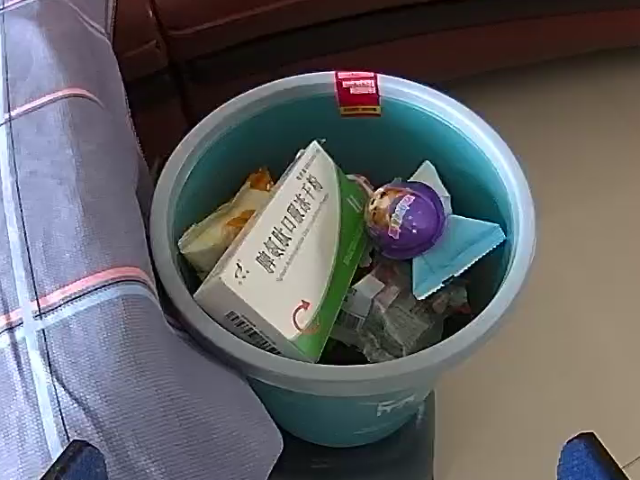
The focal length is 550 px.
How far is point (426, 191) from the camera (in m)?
0.339
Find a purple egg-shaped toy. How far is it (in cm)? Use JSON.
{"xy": [403, 213], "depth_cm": 33.2}
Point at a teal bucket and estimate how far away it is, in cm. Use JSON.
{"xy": [293, 393], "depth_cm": 29.7}
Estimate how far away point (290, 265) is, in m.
0.309
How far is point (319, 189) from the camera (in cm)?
35.1
